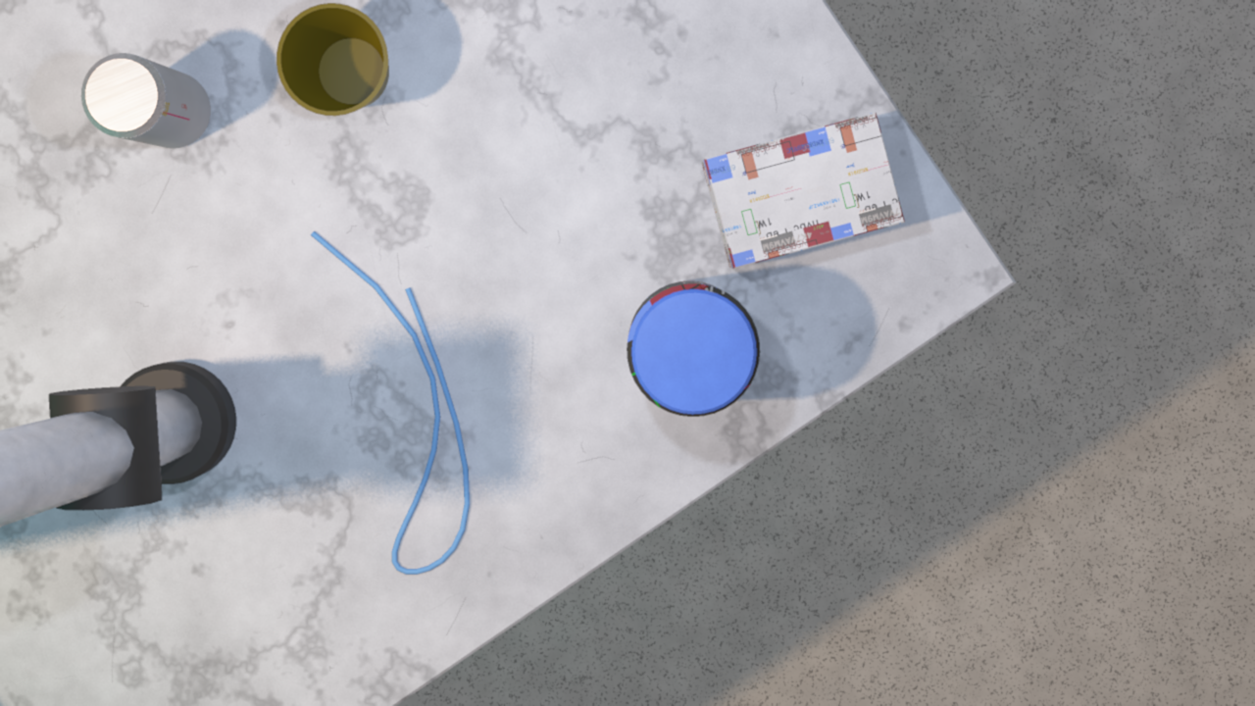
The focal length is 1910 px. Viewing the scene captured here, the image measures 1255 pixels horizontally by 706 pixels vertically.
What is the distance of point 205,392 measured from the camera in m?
1.301

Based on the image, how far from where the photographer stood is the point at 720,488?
225.3 centimetres

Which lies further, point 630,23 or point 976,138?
point 976,138

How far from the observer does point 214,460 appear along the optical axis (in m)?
1.306

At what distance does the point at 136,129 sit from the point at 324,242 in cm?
17.5

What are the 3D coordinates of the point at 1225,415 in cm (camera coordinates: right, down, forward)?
(70.2, 7.3, 224.3)

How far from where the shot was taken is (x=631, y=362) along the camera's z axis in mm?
1214

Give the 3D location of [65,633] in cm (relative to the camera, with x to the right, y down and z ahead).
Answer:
(-39.7, 19.8, 134.6)

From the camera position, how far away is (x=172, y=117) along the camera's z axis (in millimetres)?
1223

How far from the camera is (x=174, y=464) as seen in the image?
4.277 ft

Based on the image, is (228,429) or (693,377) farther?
(228,429)

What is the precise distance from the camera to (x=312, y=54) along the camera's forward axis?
1297 millimetres

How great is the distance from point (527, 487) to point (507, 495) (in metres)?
0.015

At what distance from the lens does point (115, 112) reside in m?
1.192

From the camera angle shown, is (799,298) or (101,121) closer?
(101,121)

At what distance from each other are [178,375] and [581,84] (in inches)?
13.40

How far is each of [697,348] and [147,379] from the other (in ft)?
1.267
